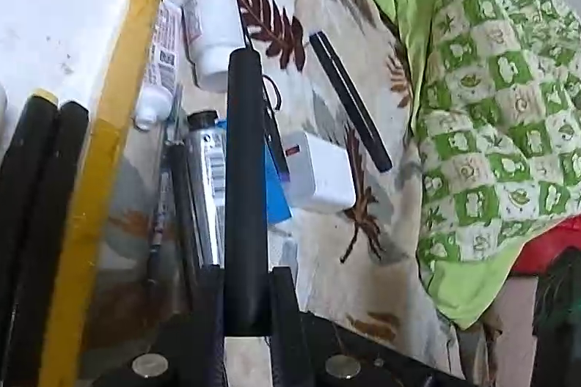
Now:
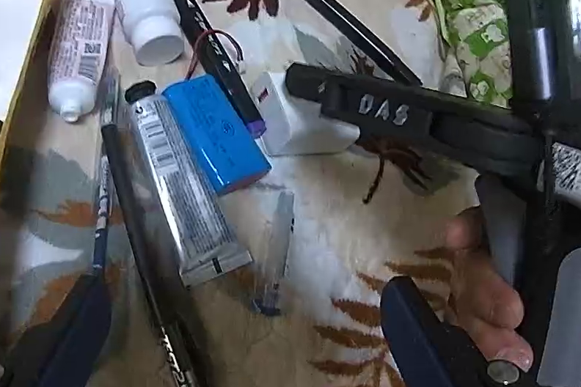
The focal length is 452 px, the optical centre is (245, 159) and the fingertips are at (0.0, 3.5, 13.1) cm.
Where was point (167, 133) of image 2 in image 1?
[225, 167]
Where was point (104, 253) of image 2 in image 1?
[156, 269]
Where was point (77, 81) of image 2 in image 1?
[161, 92]
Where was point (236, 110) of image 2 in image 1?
[272, 157]
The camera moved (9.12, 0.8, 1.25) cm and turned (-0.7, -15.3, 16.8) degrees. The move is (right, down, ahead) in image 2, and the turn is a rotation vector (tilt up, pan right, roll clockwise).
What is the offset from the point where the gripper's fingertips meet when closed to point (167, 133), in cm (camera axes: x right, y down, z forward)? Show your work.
Match in image 1: (225, 167)
Lens distortion: small
Without the rotation = (225, 167) rotated by (0.7, 15.3, -16.8) degrees = (348, 149)
Disparity in x = 348 - 167 = 181 px
Pixels from centre = 348 - 245 = 103 px
Depth = (focal length · move right - pixels from centre · move ahead) / disparity = (452 · 9.12 - 103 · 1.25) / 181 = (4122.24 - 128.75) / 181 = 3993.49 / 181 = 22.1 cm
Right of the camera = (x - centre x) · depth / focal length = (167 - 245) · 22.1 / 452 = -3.8 cm
Down from the camera = (y - centre y) · depth / focal length = (133 - 159) · 22.1 / 452 = -1.3 cm
From the fingertips = (right, down, depth) - fingertips = (-3.8, -1.3, 22.1) - (0.0, 3.5, 13.1) = (-3.8, -4.8, 9.0) cm
Between the fingers? no
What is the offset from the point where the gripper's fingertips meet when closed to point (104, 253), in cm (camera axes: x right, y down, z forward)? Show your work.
Match in image 1: (156, 269)
Lens distortion: small
Without the rotation = (156, 269) rotated by (0.7, 15.3, -16.8) degrees = (311, 266)
Disparity in x = 311 - 104 = 207 px
Pixels from centre = 311 - 245 = 66 px
Depth = (focal length · move right - pixels from centre · move ahead) / disparity = (452 · 9.12 - 66 · 1.25) / 207 = (4122.24 - 82.5) / 207 = 4039.74 / 207 = 19.5 cm
Right of the camera ≈ -6.4 cm
Down from the camera ≈ 4.3 cm
From the fingertips = (right, down, depth) - fingertips = (-6.4, 4.3, 19.5) - (0.0, 3.5, 13.1) = (-6.4, 0.8, 6.4) cm
Between the fingers? no
